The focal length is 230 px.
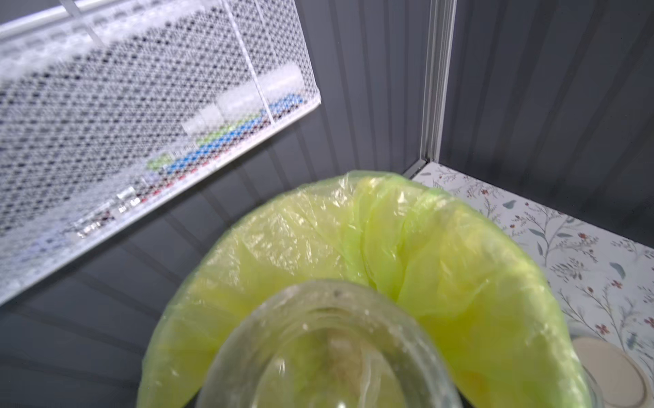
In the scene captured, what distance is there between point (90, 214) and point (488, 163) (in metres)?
0.708

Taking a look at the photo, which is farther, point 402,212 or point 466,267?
point 402,212

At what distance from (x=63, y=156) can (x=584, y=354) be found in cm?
64.0

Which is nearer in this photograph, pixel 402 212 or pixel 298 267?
pixel 402 212

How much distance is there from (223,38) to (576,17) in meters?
0.495

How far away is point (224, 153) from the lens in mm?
198

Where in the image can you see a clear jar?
(329,346)

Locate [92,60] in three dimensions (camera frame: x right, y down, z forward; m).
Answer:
(-0.197, -0.113, 0.192)

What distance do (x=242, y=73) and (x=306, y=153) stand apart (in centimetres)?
19.8

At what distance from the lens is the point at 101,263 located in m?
0.292

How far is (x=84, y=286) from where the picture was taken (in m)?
0.290

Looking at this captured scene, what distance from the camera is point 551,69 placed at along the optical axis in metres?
0.388

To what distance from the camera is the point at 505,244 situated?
6.22 inches

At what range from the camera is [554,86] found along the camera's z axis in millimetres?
396

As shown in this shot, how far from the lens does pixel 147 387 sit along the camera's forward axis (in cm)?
15.6

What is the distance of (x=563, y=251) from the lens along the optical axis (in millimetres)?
415

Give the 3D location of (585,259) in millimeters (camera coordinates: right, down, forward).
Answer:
(452, 91, 399)

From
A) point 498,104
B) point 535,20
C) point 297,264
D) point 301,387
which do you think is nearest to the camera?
point 301,387
